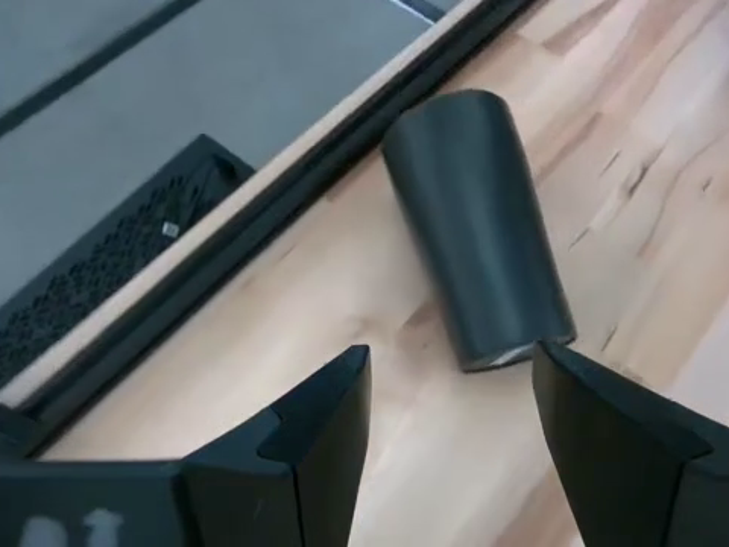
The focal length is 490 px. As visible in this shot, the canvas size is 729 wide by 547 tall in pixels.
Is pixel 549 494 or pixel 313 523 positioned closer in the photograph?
pixel 313 523

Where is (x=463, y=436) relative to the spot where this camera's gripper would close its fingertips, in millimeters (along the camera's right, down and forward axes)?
(32, 64, 141)

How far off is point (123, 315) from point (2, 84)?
1.790 metres

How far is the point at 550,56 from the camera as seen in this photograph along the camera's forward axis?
1.169 ft

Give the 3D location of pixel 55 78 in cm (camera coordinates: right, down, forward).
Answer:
(-96.9, -61.5, 162.7)

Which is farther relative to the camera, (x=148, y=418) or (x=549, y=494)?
(x=148, y=418)

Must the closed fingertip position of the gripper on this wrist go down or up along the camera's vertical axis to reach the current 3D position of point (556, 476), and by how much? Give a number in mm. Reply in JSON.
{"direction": "down", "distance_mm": 81}

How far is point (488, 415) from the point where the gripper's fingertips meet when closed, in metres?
0.160

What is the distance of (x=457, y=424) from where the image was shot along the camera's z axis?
25.2 cm

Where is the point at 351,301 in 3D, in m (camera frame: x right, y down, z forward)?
(-0.007, 0.016, 0.286)

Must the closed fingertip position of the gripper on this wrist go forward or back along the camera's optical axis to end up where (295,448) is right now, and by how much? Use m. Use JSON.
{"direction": "back", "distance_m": 0.046}

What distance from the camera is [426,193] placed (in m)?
0.245

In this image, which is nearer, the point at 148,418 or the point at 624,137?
the point at 148,418

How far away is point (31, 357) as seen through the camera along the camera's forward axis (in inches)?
23.14

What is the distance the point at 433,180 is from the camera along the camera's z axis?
24.3cm

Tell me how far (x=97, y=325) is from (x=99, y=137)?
4.716 ft

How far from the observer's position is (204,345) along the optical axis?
11.09 inches

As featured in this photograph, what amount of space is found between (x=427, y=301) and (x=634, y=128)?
0.193 m

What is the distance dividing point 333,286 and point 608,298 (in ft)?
0.524

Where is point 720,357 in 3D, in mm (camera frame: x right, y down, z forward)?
(196, 47, 253)

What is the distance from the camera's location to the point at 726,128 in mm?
317

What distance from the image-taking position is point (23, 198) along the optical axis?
1437 mm

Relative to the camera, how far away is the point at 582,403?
7.8 centimetres

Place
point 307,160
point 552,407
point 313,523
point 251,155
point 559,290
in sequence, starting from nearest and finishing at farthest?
point 313,523 < point 552,407 < point 559,290 < point 307,160 < point 251,155

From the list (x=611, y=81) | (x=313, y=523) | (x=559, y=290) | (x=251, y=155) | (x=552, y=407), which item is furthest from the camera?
(x=251, y=155)

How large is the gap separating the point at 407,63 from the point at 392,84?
0.026 metres

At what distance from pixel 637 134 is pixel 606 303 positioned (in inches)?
5.14
